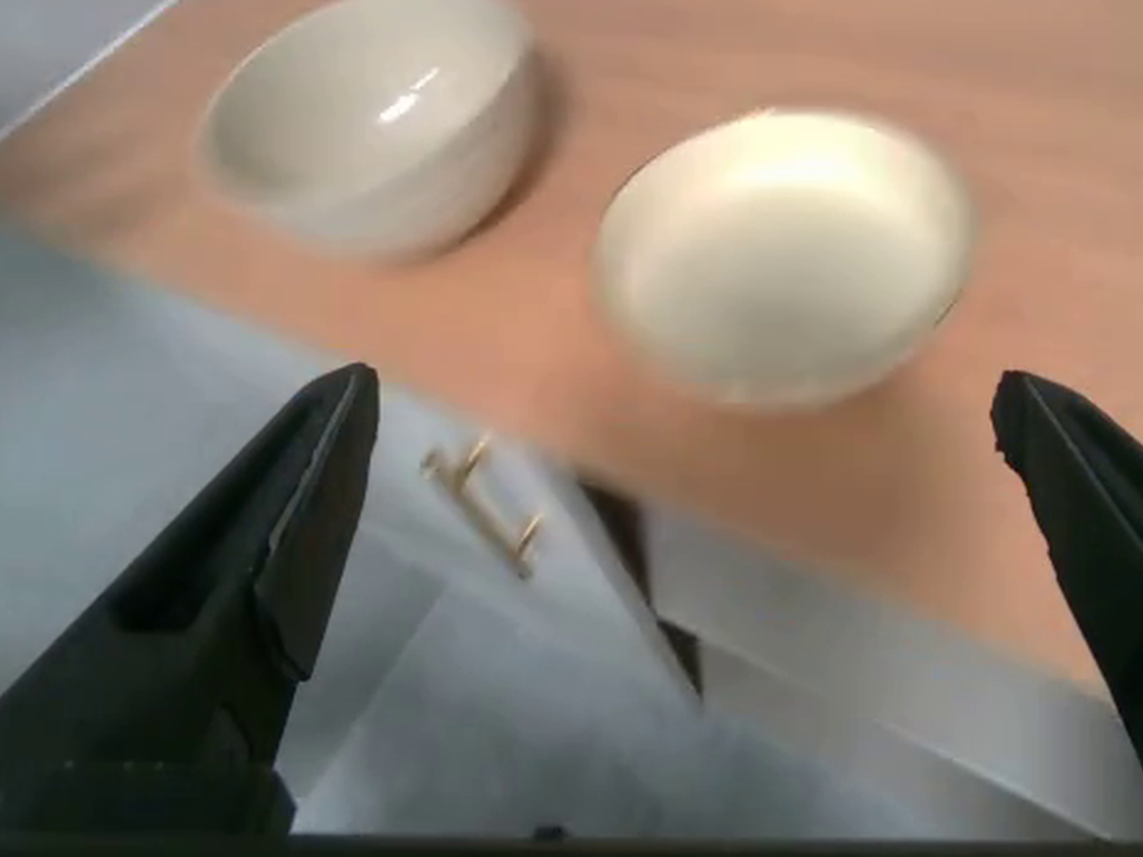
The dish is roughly six inches across.
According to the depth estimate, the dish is thirteen inches from the camera.
